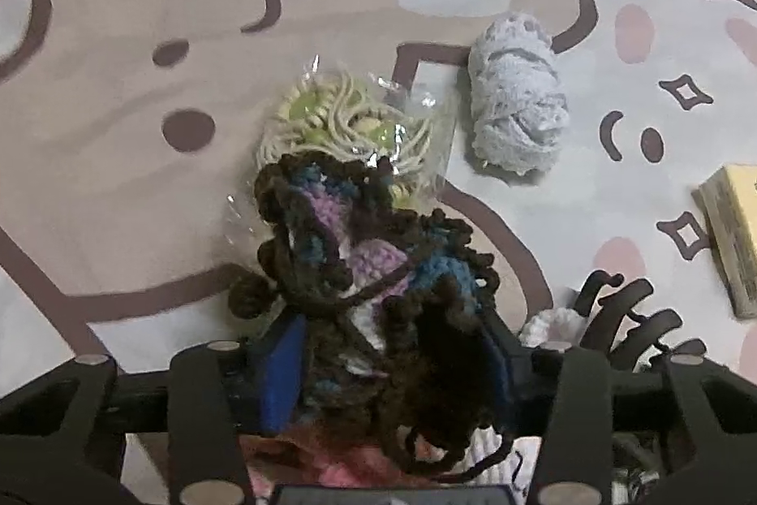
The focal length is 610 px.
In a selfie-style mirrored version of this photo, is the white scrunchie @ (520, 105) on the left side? yes
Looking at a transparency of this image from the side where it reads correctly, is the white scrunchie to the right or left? right
